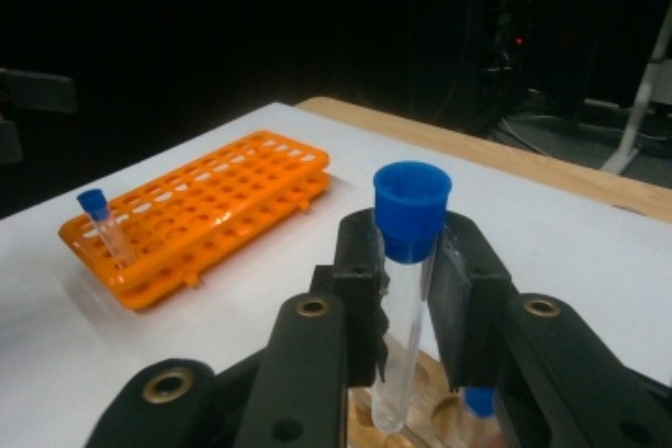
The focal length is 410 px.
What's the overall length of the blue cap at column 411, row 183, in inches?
0.8 inches
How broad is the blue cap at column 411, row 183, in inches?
0.5 inches
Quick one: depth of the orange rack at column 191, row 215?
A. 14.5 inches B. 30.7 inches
A.
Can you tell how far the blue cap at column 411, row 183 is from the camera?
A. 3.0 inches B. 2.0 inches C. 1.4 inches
A.
